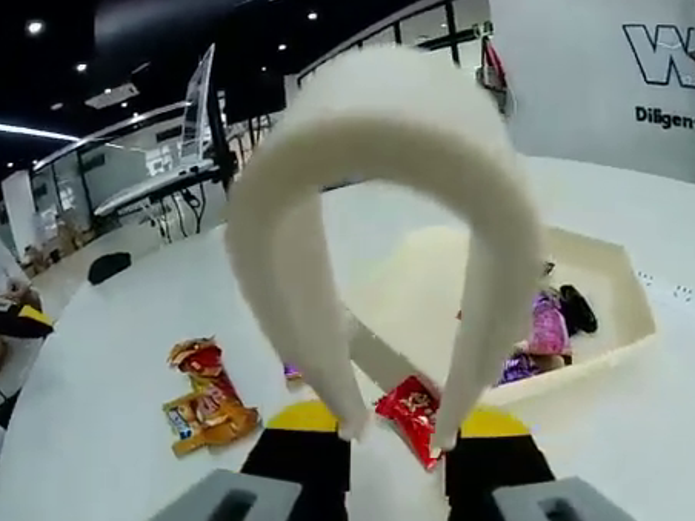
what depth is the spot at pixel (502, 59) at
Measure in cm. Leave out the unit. 191.0
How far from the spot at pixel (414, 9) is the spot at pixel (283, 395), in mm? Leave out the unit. 4293
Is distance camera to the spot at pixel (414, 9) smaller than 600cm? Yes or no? Yes.
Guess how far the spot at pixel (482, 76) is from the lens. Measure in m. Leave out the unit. 2.010
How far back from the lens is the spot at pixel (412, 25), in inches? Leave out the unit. 125.3
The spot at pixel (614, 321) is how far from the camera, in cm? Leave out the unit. 15.2
